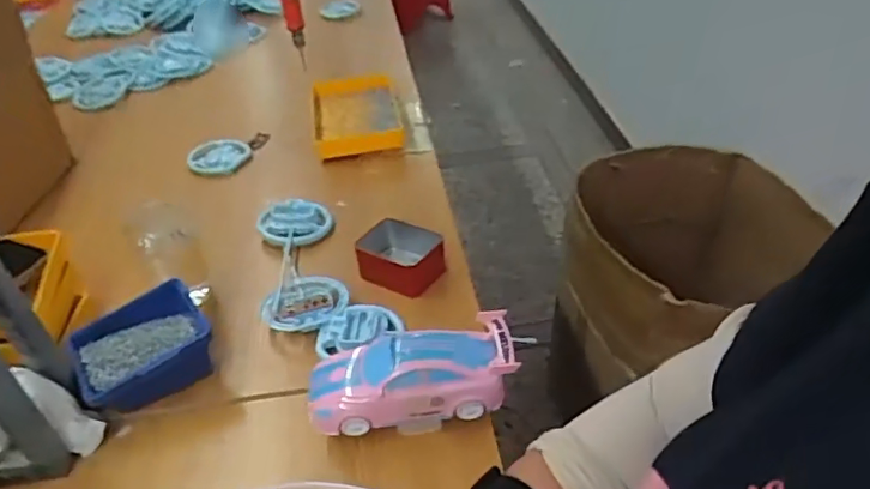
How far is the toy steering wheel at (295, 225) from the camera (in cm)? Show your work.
Opposite edges: (256, 222), (334, 222)
True size ≈ 10.2 cm
Size in the image = 334 − 256 = 78 px
Focal length ≈ 670 px
Distance = focal length × true size ÷ size in the image = 670 × 10.2 ÷ 78 = 87.6 cm
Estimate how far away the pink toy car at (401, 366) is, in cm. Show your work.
Opposite edges: (307, 403), (516, 357)
True size ≈ 20.7 cm
Size in the image = √((516 − 307)² + (403 − 357)²) = 214 px
Distance = focal length × true size ÷ size in the image = 670 × 20.7 ÷ 214 = 64.8 cm
